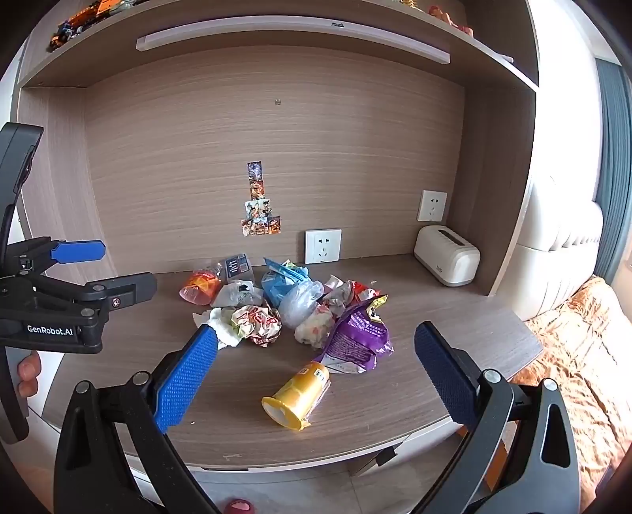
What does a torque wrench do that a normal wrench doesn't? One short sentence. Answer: It lets you tighten a fastener to a specific torque.
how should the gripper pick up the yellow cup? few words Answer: Grip the sides gently, don't crush it.
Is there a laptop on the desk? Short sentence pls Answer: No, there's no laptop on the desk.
Can you tell me which is farther away, the purple snack bag located at (356, 342) or the white toaster-like box located at (447, 261)? Answer: The white toaster-like box.
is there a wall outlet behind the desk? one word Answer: Yes
Distance of the white toaster-like box located at (447, 261) relative to the yellow cup located at (298, 397)? Answer: 17.2 inches.
Estimate how far from the lens the yellow cup located at (298, 397) is. Answer: 9.6 inches.
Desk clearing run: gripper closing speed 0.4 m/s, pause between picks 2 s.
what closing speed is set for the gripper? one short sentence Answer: The gripper closing speed is set to 0.4 m/s.
Between the surface at (491, 197) and the wooden desk located at (395, 411), what's closest to the camera? Answer: The wooden desk located at (395, 411).
